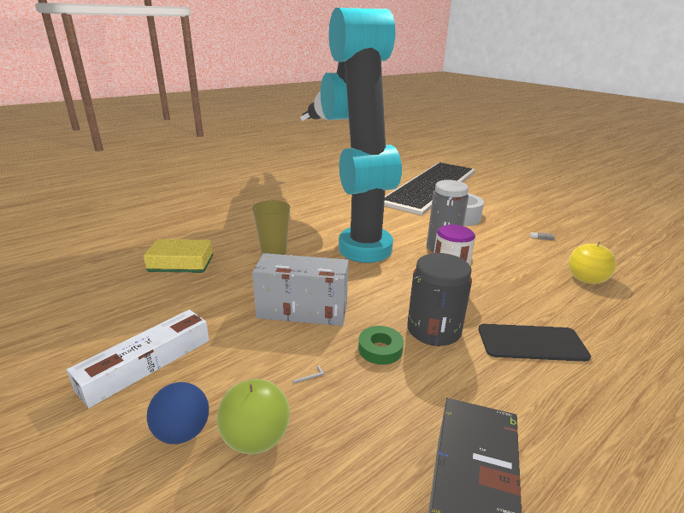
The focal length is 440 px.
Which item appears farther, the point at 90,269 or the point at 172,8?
the point at 172,8

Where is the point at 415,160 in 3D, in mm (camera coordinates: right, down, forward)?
(260, -343, 1570)

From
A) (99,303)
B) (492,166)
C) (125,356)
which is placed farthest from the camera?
(492,166)

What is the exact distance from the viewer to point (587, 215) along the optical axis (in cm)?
115.9

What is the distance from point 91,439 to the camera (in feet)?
1.72

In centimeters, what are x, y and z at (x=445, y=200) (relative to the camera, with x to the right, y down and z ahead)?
(20.8, -11.2, 88.4)

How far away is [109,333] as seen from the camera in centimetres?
69.4

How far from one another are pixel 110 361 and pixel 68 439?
101mm

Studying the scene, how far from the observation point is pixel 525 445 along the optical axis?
0.53 metres

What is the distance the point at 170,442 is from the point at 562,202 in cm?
116.1

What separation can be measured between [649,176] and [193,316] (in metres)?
1.52

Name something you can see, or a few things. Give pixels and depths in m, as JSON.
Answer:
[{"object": "ball", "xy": [178, 413], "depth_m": 0.487}, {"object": "jar", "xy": [439, 298], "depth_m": 0.638}, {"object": "cup", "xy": [272, 226], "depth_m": 0.875}, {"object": "box", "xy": [301, 289], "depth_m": 0.699}]

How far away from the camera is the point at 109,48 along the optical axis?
2.45 m

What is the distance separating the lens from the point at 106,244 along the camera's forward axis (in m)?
0.95

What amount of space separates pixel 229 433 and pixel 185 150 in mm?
1359

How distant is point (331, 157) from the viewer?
5.165 ft

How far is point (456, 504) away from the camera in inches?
15.35

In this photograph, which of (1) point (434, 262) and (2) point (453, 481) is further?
(1) point (434, 262)
